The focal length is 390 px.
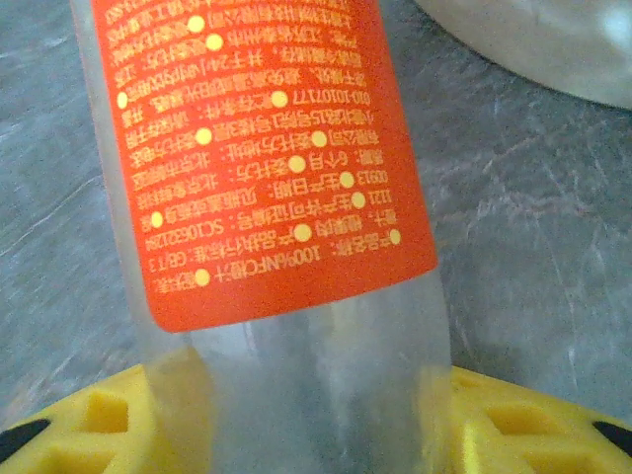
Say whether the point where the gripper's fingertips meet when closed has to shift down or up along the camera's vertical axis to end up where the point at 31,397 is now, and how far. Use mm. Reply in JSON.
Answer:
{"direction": "down", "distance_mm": 24}

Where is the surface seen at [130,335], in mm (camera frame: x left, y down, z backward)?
(64, 35, -130)

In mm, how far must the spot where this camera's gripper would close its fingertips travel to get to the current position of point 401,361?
36

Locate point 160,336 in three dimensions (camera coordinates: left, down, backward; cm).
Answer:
(2.6, 1.7, -6.3)

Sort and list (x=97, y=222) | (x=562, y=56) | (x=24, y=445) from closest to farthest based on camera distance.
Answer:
(x=24, y=445) < (x=562, y=56) < (x=97, y=222)

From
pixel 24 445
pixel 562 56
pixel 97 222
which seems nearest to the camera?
pixel 24 445

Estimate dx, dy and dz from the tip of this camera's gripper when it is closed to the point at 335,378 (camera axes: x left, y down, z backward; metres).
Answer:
(-0.002, -0.013, 0.035)

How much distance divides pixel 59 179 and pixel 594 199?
0.179 metres

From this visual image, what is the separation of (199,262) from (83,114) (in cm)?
12.5

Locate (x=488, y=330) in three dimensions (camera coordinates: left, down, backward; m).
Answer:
(-0.045, 0.026, -0.103)

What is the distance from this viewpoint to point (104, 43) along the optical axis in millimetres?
67

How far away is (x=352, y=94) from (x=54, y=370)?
14.3 cm

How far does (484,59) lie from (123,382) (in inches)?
4.84

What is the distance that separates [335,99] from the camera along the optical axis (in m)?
0.064

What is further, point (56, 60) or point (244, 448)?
point (56, 60)

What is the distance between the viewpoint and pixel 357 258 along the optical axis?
6.2 centimetres

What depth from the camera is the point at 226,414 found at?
5.8 cm

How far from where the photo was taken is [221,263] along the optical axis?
5.9 centimetres

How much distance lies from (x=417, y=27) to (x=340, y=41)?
0.066m

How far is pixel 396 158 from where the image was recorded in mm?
70

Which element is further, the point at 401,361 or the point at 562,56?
the point at 562,56

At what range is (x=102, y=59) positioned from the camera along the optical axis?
68mm

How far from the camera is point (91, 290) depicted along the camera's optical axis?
137mm

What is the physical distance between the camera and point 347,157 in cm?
6.3

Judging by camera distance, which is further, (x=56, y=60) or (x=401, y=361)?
(x=56, y=60)

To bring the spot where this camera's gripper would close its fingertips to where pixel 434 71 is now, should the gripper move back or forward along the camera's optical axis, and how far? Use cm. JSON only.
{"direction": "forward", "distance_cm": 2.2}
